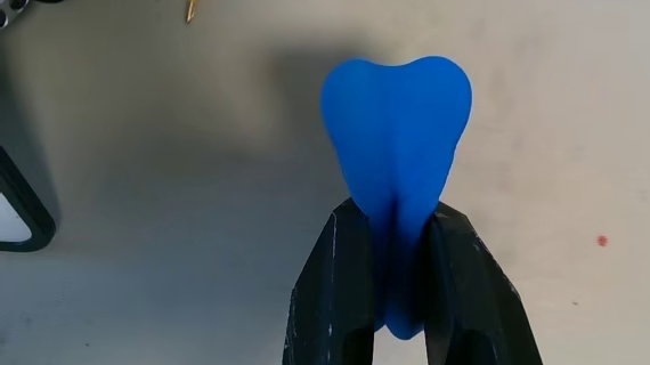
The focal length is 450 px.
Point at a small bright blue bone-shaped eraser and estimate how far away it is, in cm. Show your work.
Position in the image: (398, 131)
Edge pixels: (395, 67), (407, 337)
Span in the image = √((407 - 395)² + (337 - 67)²) = 270 px
Actual span ≈ 6.7 cm
Distance from the camera = focal length × actual span / span in the image = 450 × 6.7 / 270 = 11.2 cm
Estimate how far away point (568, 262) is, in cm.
15.1
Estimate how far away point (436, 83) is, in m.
0.101
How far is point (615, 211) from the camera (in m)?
0.148
